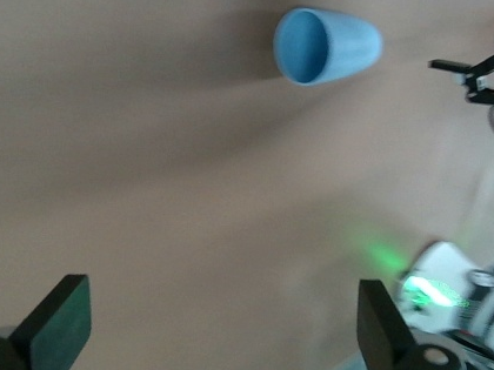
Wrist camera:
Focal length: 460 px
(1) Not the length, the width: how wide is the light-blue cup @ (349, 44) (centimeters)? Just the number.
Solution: 7.1
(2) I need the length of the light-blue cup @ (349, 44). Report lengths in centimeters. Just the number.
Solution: 12.3
